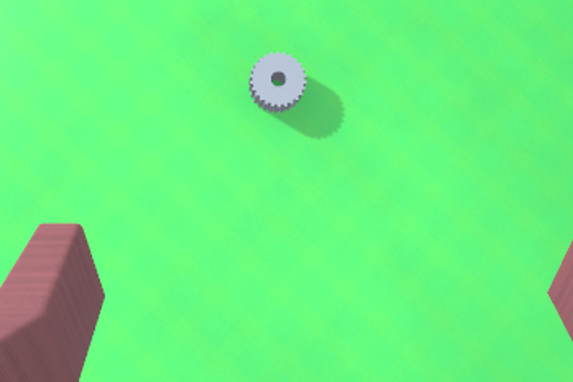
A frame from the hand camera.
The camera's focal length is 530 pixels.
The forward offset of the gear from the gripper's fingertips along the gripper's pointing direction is 92 mm.
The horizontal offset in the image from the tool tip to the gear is 8 mm to the left.
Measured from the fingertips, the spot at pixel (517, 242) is 117 mm away.
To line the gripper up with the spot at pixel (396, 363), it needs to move 32 mm to the right.
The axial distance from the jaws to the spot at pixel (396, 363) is 31 mm.
